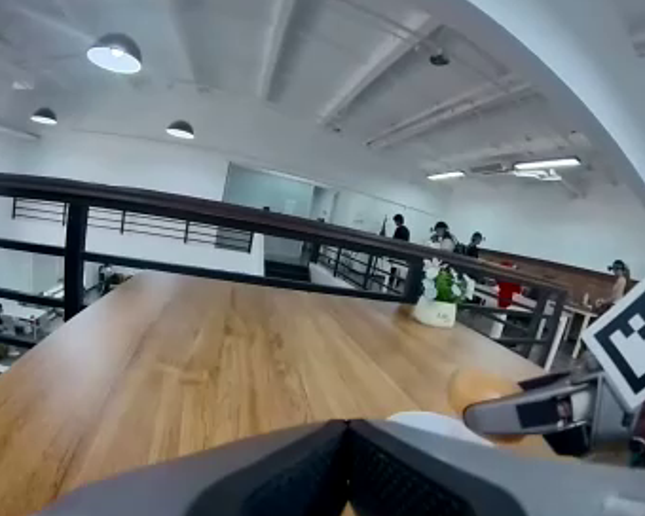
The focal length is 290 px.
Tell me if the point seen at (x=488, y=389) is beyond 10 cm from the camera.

yes

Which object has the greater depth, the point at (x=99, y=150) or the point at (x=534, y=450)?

the point at (x=99, y=150)

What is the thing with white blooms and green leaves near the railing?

A small potted flower plant

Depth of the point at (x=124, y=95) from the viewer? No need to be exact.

430 cm

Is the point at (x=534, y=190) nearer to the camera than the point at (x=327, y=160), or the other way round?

the point at (x=534, y=190)

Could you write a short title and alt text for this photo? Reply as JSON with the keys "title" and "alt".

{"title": "Tabletop by the Railing", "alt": "A wrist-level view across a wooden table beside a dark railing, with a small potted plant, gripper parts in the foreground and several people in the background of a bright indoor space."}

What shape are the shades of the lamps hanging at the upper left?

They are dome-shaped, like upside-down bowls.

